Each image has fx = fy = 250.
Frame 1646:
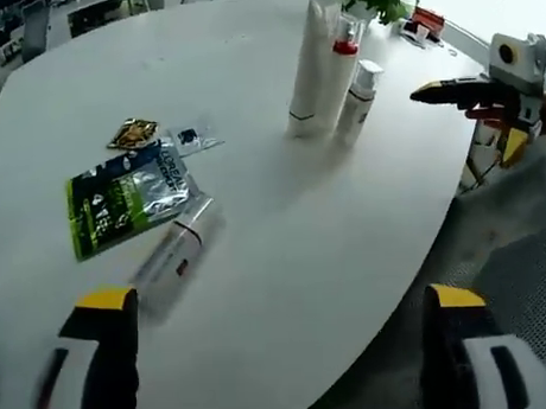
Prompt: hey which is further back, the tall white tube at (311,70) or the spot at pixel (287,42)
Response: the spot at pixel (287,42)

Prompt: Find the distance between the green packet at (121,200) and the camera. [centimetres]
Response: 24.5 cm

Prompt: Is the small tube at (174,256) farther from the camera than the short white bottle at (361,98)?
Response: no

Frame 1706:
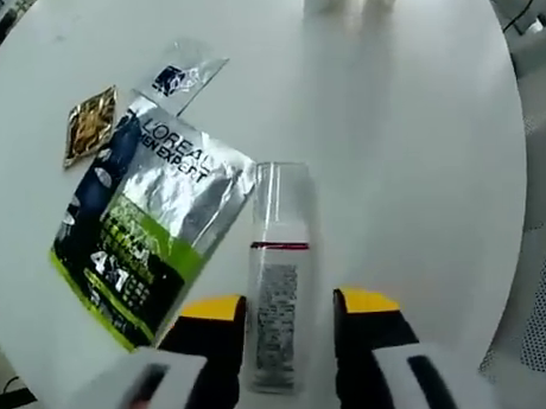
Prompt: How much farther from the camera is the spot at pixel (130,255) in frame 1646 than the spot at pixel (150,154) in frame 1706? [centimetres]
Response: 6.2 cm

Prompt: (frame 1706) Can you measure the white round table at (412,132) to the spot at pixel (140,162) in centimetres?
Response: 19.0 cm

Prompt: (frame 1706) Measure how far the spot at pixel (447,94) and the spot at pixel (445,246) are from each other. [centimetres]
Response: 12.2 cm

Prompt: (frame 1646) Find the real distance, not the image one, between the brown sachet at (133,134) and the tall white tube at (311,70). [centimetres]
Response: 25.4 cm

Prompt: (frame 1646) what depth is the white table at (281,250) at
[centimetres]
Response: 24.2 cm

